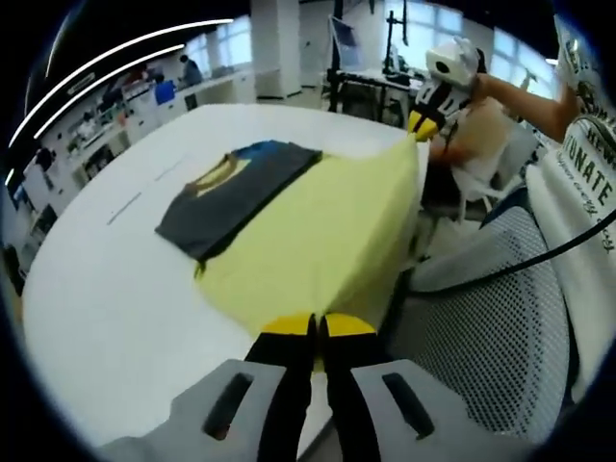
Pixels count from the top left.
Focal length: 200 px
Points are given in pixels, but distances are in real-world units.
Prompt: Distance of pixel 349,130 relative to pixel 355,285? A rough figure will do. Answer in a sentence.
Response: The segment joining pixel 355,285 and pixel 349,130 has a length of 51cm.

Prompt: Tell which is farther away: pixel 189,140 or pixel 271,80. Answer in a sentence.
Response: Between pixel 189,140 and pixel 271,80, the greater distance from the camera belongs to pixel 271,80.

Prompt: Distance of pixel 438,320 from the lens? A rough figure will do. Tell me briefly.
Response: Pixel 438,320 is at a depth of 15cm.

